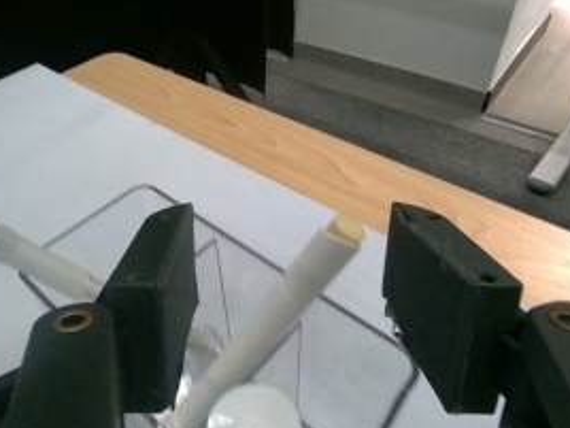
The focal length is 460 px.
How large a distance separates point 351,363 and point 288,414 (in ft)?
0.12

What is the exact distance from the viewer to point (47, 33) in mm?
1045

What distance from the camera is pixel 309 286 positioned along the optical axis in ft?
0.46

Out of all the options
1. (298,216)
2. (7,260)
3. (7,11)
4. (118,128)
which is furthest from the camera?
(7,11)

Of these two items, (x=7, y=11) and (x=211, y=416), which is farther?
(x=7, y=11)

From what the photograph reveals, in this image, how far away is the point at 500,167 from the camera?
1359 millimetres

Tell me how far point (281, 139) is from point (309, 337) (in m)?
0.28

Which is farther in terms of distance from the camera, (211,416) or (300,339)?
(300,339)

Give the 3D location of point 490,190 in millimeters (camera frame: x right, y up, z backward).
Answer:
(549, 63, -1287)

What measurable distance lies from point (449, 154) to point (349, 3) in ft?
2.07

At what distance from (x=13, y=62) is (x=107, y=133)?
2.643ft

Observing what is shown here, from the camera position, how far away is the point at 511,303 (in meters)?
0.07

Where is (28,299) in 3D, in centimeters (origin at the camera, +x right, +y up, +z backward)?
(-15.5, -5.2, -26.8)

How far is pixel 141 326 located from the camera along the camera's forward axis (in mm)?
71

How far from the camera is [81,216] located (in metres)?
0.32

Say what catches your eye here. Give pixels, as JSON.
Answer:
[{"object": "clear divided holder", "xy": [396, 371]}]

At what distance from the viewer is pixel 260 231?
31.0 cm

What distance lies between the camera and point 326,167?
39.1 cm
